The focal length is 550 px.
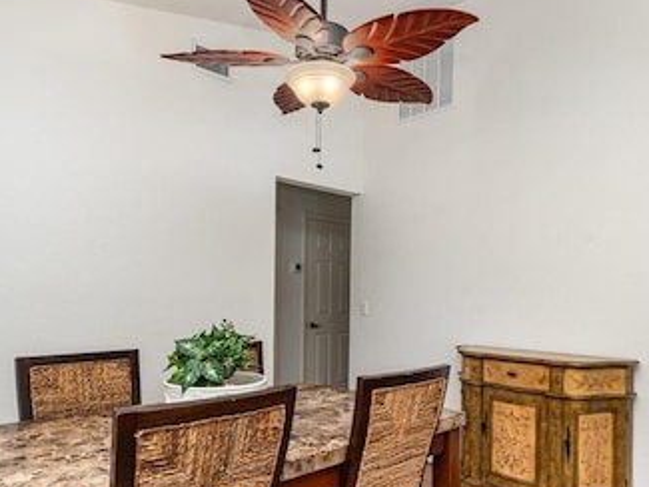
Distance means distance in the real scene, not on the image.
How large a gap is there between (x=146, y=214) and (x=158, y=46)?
101 centimetres

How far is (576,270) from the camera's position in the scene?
309cm

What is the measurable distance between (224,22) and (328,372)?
3267mm

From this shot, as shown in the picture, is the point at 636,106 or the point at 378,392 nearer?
the point at 378,392

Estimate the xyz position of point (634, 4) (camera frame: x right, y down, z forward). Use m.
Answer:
(1.63, -1.24, 3.01)

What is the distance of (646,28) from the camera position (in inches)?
116

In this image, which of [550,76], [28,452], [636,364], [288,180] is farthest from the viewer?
[288,180]

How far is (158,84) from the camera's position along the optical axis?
11.3 ft

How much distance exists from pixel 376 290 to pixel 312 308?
118 centimetres

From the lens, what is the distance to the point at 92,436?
1670 mm

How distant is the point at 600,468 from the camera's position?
2.69 meters

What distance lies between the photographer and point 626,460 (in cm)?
273

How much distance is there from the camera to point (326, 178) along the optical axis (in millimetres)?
4230

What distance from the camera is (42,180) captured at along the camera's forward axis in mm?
2961

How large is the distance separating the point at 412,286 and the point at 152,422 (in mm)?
3143

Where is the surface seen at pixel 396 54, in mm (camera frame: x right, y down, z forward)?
(264, -678, 2079)

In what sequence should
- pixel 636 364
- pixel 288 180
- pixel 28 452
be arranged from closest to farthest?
pixel 28 452, pixel 636 364, pixel 288 180

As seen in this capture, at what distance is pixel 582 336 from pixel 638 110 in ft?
4.04

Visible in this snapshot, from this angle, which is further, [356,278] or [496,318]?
[356,278]

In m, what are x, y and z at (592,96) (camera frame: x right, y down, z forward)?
(1.49, -0.80, 3.13)

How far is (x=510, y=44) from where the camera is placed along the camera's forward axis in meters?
3.55

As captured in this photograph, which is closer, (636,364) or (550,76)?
(636,364)

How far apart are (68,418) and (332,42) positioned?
1625 mm
